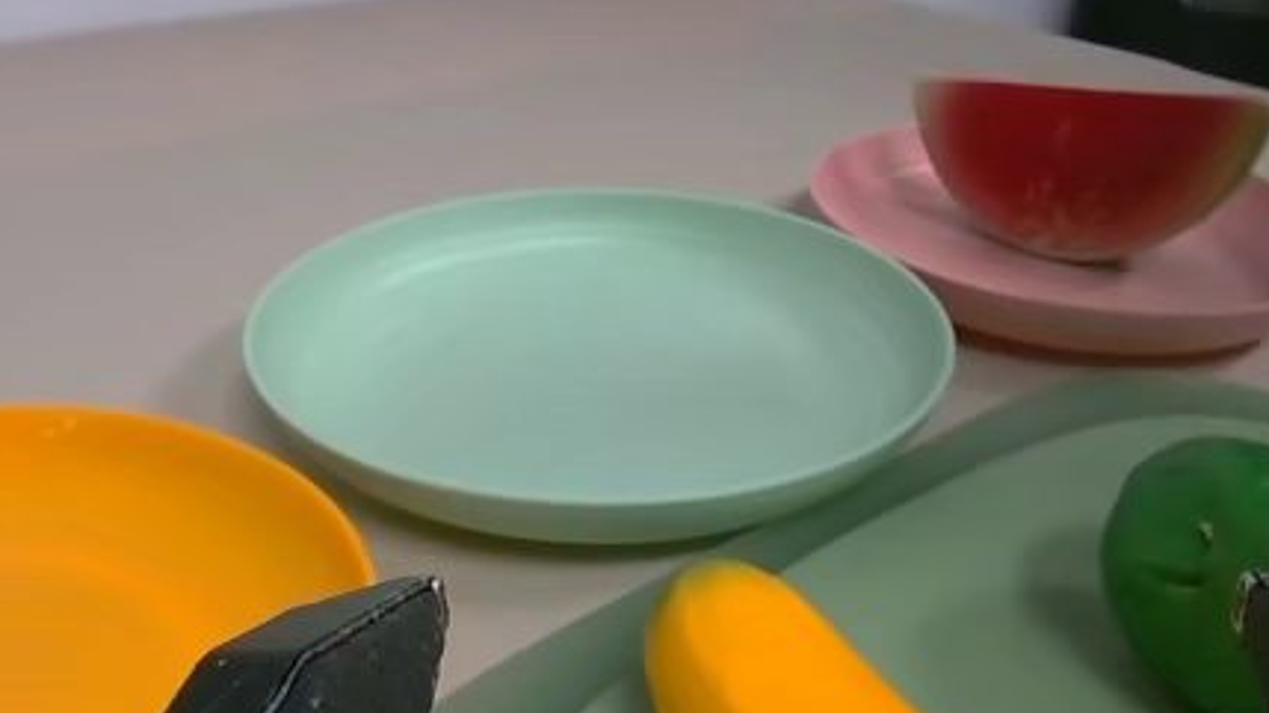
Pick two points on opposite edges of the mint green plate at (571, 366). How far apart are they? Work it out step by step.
Physical size ≈ 18.2 cm
Edges: (249, 366), (951, 366)
Size in pixels = 951 - 249 = 702 px
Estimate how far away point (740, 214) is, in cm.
39.6
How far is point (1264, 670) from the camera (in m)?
0.100
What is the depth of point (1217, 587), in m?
0.212
